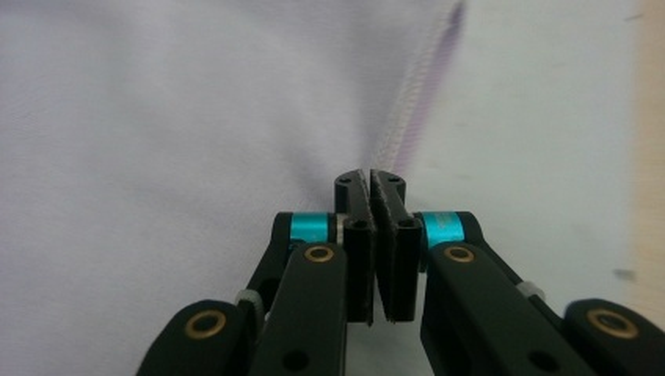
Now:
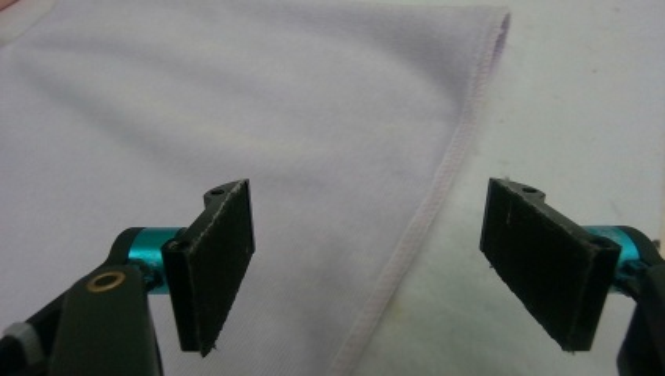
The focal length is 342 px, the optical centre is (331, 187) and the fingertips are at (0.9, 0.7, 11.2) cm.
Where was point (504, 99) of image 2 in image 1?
[463, 97]
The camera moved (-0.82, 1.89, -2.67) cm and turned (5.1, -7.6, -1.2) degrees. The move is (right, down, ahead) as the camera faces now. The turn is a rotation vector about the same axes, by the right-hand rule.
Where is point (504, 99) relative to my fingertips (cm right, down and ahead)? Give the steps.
Same point in image 1: (463, 97)
Lens distortion: small
Without the rotation = (463, 97) rotated by (-5.1, 7.6, 1.2) degrees = (517, 128)
Shift in y = 128 - 99 = 29 px
Pixels from centre = 128 - 187 = -59 px
Depth = (focal length * move down - pixels from centre * move ahead) / shift = (342 * 1.89 - (-59) * (-2.67)) / 29 = (646.38 - 157.53) / 29 = 488.85 / 29 = 16.9 cm
Right of the camera = (x - centre x) * depth / focal length = (504 - 331) * 16.9 / 342 = 8.5 cm
Down from the camera = (y - centre y) * depth / focal length = (99 - 187) * 16.9 / 342 = -4.3 cm
Offset = (right, down, depth) - fingertips = (8.5, -4.3, 16.9) - (0.9, 0.7, 11.2) = (7.6, -5.0, 5.7) cm
Between the fingers? no
